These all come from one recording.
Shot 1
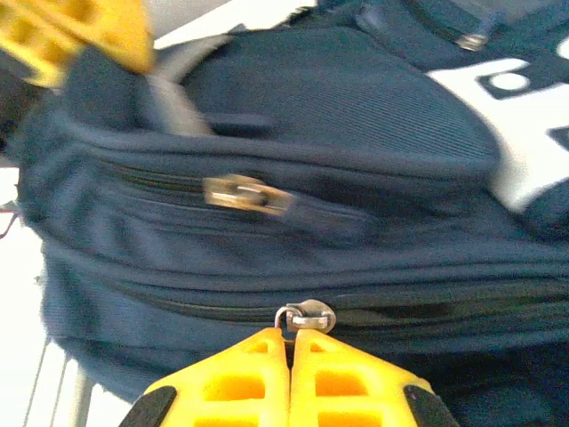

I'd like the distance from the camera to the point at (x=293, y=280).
Roughly 10.3cm.
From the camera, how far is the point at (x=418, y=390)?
Roughly 6.2cm.
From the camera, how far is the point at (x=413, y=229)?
11.6cm, roughly.
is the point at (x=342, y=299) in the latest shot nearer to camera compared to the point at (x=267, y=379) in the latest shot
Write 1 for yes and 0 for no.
0
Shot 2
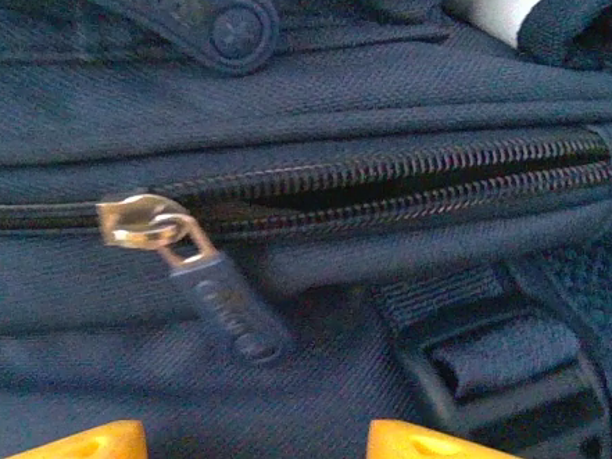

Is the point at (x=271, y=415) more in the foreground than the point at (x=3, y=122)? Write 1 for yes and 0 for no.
0
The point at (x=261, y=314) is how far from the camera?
9.8cm.
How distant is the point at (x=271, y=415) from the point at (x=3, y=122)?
7.4cm
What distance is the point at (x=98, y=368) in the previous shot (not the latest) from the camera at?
Approximately 11.7cm.
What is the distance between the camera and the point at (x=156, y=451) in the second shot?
Estimated at 10.3cm.
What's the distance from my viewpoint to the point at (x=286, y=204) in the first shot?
Its depth is about 10.3cm.
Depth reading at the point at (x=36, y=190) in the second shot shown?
9.0cm, roughly.
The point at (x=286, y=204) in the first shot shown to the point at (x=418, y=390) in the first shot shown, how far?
Somewhere around 5.9cm.
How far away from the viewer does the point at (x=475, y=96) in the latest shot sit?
Approximately 10.7cm.
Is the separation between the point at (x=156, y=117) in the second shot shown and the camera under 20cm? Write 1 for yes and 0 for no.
1
